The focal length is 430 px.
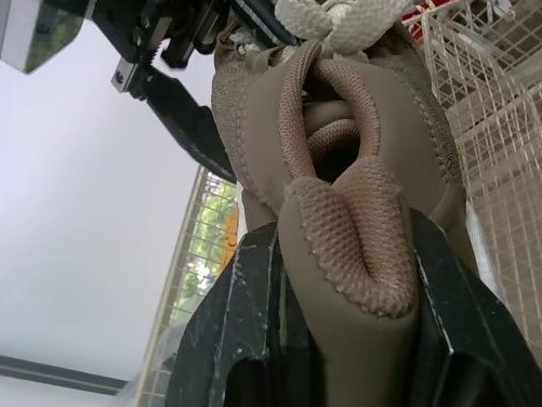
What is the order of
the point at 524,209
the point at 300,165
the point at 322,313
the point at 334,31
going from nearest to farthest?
the point at 322,313, the point at 300,165, the point at 334,31, the point at 524,209

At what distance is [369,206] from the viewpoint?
0.068 meters

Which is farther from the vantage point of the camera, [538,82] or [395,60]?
[538,82]

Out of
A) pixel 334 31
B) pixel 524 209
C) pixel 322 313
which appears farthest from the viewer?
pixel 524 209

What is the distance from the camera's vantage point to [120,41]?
0.524 ft

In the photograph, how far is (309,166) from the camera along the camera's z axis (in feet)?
0.279

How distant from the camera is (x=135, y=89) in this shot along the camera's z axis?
0.589 ft

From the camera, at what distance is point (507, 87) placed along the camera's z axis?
0.348 meters

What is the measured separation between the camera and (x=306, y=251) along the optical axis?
6.3 centimetres

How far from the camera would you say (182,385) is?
2.32 inches

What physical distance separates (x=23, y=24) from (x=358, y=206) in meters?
0.122

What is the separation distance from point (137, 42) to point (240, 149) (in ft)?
0.277

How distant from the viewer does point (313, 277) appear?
61 mm

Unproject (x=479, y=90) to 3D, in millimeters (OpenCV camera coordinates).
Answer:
(177, -95, 348)

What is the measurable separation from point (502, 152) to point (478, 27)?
10.6 cm

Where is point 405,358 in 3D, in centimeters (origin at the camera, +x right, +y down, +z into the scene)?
(2.0, 2.3, 6.1)

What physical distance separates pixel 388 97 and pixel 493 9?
0.314 m

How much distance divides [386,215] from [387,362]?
0.072 feet

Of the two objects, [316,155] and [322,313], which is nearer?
[322,313]

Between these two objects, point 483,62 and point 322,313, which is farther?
point 483,62

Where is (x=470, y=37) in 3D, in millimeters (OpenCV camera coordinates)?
(166, -138, 342)

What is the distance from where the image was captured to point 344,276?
60mm

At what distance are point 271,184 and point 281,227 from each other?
21 mm
